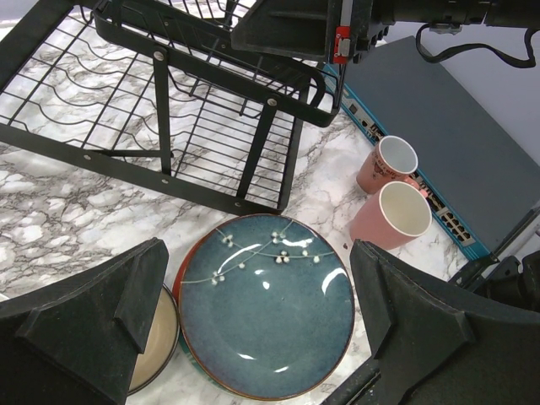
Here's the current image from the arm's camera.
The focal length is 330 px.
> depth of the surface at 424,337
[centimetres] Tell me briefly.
About 8.2 cm.
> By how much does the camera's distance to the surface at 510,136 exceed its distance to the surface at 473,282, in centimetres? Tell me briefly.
That's about 15.0 cm.
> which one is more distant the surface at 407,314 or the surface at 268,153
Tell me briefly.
The surface at 268,153 is deeper.
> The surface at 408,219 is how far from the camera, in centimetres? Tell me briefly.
Roughly 48.0 cm.
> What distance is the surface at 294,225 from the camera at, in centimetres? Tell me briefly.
It's about 43.7 cm away.
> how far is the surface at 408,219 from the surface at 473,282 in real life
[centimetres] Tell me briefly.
The distance is about 18.8 cm.
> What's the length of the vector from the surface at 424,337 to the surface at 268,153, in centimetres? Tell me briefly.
Somewhere around 48.2 cm.
